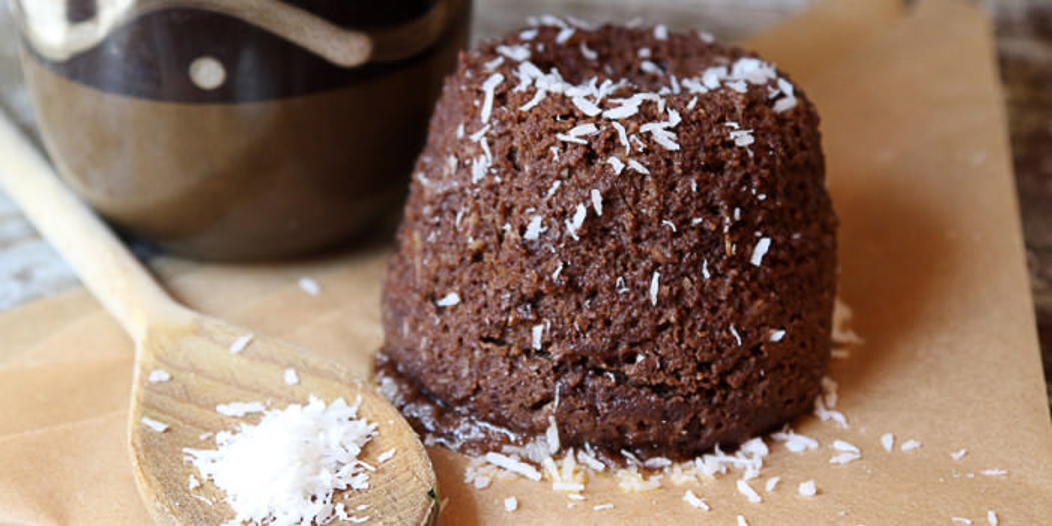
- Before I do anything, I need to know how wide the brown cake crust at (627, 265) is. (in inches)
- Something like 3.0 in.
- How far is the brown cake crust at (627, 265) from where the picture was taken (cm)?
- 26.2 cm from the camera.
